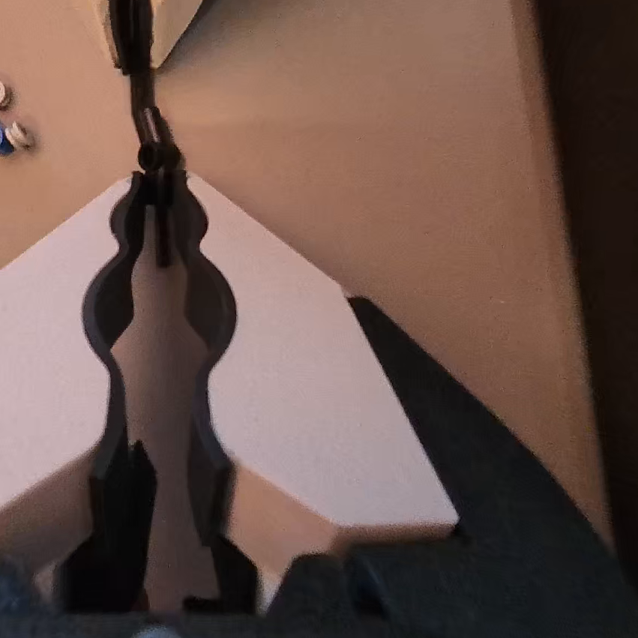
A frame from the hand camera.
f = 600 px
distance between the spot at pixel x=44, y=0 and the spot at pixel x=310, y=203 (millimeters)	90
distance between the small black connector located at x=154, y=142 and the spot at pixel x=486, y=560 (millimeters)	111
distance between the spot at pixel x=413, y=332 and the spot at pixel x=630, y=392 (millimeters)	41
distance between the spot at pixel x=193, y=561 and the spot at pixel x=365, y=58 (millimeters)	131
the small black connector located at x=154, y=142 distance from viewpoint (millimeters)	139
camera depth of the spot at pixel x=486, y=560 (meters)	0.07
